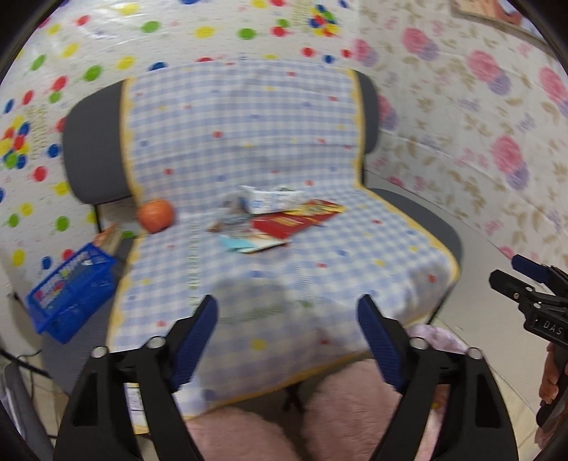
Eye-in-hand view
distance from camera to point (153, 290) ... 0.272m
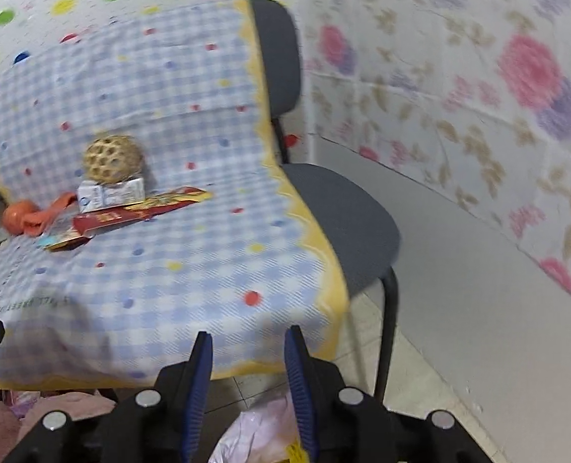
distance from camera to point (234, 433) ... 0.326m
